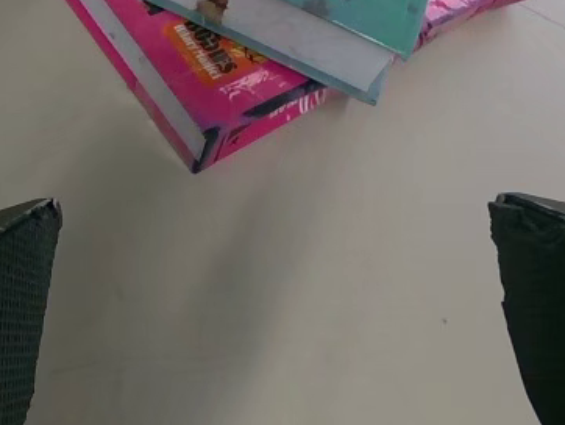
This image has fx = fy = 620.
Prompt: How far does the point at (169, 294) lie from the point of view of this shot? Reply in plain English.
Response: Roughly 204 mm from the viewpoint.

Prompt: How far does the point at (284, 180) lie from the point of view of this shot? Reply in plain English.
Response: Roughly 239 mm from the viewpoint.

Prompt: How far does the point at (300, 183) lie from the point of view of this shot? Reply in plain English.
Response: Roughly 241 mm from the viewpoint.

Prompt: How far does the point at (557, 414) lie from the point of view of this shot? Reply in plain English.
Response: Roughly 85 mm from the viewpoint.

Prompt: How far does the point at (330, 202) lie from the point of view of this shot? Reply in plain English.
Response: Roughly 241 mm from the viewpoint.

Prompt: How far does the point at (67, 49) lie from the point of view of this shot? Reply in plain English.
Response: Roughly 235 mm from the viewpoint.

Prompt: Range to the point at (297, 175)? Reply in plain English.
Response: Looks like 242 mm.

